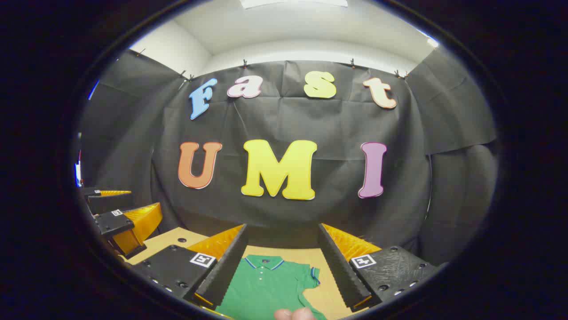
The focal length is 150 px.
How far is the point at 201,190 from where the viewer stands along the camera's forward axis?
0.645 metres

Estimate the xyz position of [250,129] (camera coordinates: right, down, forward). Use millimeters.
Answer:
(-180, -201, 697)

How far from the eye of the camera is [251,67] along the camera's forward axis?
2.589 ft

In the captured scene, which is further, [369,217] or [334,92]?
[334,92]

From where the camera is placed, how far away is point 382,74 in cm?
71.2

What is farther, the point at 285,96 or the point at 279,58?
the point at 279,58

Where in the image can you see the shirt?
[266, 289]

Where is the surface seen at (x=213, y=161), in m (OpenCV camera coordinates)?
(-0.375, -0.017, 0.674)

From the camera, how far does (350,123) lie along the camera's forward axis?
0.679m

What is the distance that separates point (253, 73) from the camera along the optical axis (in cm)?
77.9

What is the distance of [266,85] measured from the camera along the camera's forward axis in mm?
750

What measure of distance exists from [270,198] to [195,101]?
87.5 centimetres

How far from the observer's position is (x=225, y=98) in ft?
2.423

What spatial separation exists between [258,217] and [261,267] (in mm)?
283

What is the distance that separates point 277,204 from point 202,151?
0.509m

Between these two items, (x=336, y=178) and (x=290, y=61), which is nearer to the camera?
(x=336, y=178)

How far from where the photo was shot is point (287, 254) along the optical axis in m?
0.591

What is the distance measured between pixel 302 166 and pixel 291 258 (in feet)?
1.742
